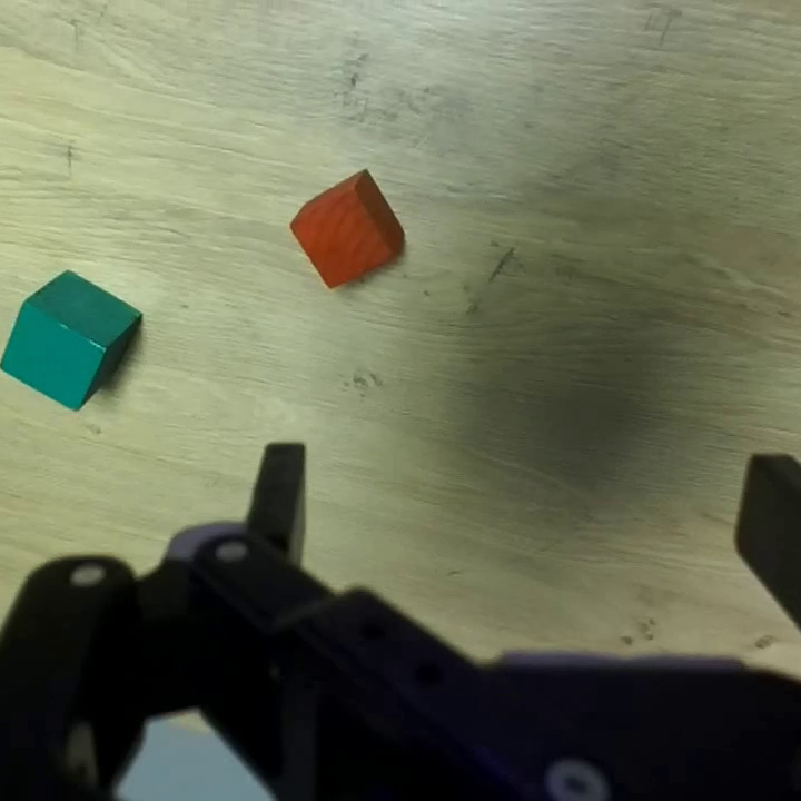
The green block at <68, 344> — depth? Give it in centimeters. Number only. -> 44.4
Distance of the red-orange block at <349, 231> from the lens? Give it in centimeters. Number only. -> 39.6
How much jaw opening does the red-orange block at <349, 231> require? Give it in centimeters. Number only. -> 4.9
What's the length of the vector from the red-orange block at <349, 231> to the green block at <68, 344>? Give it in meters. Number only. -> 0.169
